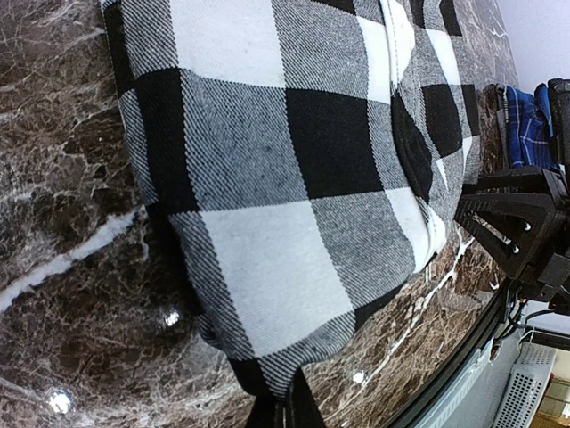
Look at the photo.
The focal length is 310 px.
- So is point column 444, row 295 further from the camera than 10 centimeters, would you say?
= yes
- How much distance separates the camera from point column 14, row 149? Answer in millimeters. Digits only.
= 74
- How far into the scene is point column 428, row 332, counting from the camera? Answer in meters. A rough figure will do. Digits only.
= 0.23
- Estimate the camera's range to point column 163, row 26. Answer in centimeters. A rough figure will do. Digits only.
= 8
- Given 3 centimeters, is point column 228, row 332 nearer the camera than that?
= no
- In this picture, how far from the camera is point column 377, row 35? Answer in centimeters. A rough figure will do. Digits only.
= 12
